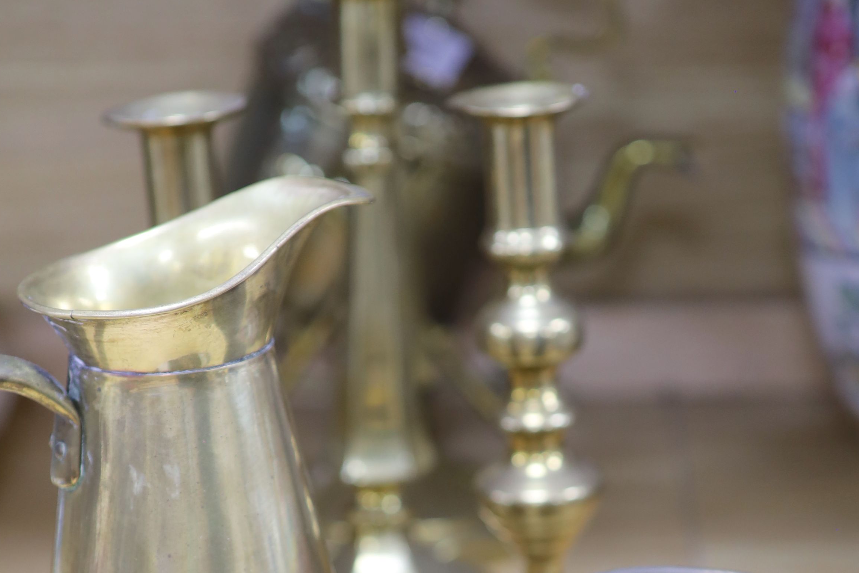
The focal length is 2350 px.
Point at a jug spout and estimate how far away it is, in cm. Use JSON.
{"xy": [187, 280], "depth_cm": 68.5}
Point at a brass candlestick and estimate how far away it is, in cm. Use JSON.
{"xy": [381, 386], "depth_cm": 91.9}
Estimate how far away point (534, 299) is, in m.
0.782
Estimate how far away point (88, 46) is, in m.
1.160
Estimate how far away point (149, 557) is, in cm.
66.2
